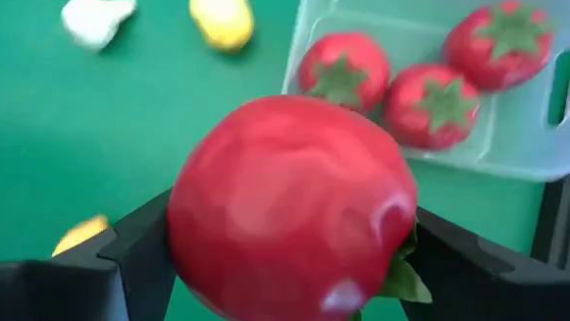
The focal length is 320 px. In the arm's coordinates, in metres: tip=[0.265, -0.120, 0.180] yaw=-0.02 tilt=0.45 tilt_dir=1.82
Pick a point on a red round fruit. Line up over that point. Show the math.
Red round fruit: at (431, 110)
Going straight down, the gripper lands at: (286, 202)
Offset right in the picture ≈ 0.098 m
Offset up in the picture ≈ 0.054 m
Picture right, in the arm's axes = (cos(yaw), sin(yaw)) = (cos(-0.02), sin(-0.02)) = (1.000, -0.020)
Picture up, in the arm's axes = (-sin(yaw), cos(yaw)) = (0.020, 1.000)
Move = offset right × picture right + offset up × picture up = 0.098 × (1.000, -0.020) + 0.054 × (0.020, 1.000) = (0.099, 0.052) m
Goal = tip + move = (0.265, -0.120) + (0.099, 0.052) = (0.364, -0.068) m
Distance to move = √(0.099² + 0.052²) = 0.112 m
Lined up to begin with (within 0.02 m)? 0.112 ≥ 0.02, so no
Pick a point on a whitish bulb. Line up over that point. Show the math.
Whitish bulb: at (93, 12)
Going straight down, the gripper lands at: (286, 202)
Offset right in the picture ≈ -0.180 m
Offset up in the picture ≈ 0.156 m
Picture right, in the arm's axes = (cos(yaw), sin(yaw)) = (cos(-0.02), sin(-0.02)) = (1.000, -0.020)
Picture up, in the arm's axes = (-sin(yaw), cos(yaw)) = (0.020, 1.000)
Move = offset right × picture right + offset up × picture up = -0.180 × (1.000, -0.020) + 0.156 × (0.020, 1.000) = (-0.177, 0.160) m
Goal = tip + move = (0.265, -0.120) + (-0.177, 0.160) = (0.088, 0.040) m
Distance to move = √((-0.177)² + 0.160²) = 0.239 m
Lined up to begin with (within 0.02 m)? 0.239 ≥ 0.02, so no
